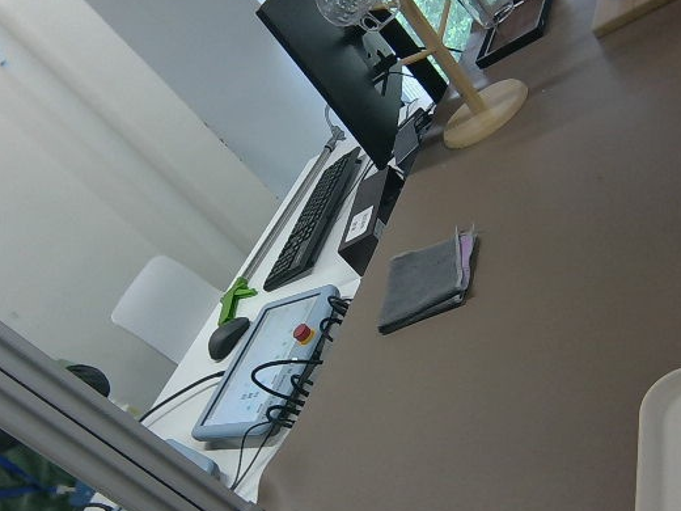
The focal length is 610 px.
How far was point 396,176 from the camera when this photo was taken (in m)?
1.18

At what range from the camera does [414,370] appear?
635 mm

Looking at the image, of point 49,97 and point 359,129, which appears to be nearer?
point 359,129

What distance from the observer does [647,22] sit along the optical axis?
32.24 inches

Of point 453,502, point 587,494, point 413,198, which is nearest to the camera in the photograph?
point 587,494

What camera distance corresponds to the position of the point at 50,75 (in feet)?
8.12

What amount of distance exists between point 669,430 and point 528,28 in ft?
2.78

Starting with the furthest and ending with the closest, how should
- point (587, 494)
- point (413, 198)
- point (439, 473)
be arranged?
point (413, 198)
point (439, 473)
point (587, 494)

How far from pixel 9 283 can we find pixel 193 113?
1.00 metres

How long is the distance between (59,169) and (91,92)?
396 millimetres

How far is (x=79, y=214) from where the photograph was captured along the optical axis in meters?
2.67

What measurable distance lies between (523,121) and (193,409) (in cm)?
79.0

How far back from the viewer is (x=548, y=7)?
1.10 meters

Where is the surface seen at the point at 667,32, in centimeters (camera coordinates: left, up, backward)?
(-41.7, 28.5, -76.8)

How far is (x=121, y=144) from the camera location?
8.604 feet

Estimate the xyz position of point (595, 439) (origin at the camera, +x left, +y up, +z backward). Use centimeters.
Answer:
(-18.5, -13.3, -43.6)

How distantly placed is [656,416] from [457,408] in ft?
0.60

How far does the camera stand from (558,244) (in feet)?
2.04

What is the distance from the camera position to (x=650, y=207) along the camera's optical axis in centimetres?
56.7

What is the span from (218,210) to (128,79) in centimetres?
65.1

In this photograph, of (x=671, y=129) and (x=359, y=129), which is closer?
(x=671, y=129)

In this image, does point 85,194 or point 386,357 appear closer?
point 386,357

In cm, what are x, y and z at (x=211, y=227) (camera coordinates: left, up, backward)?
(59.1, 12.9, -280.7)
